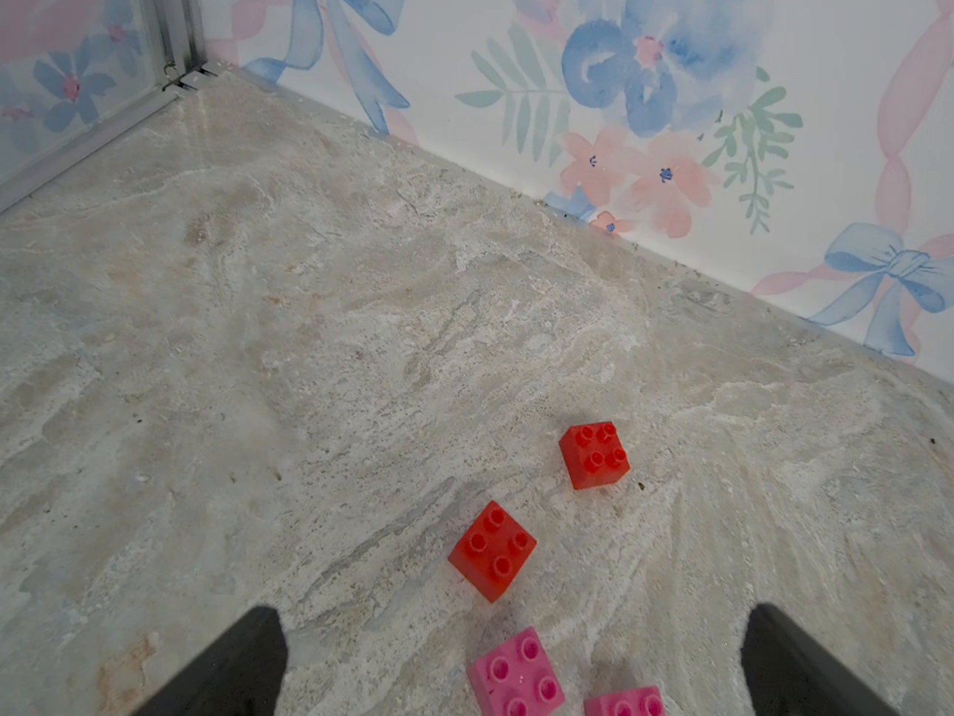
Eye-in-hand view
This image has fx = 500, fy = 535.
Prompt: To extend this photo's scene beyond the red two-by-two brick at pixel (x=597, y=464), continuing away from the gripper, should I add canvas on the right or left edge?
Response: right

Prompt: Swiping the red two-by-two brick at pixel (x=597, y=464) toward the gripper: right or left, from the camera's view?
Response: left

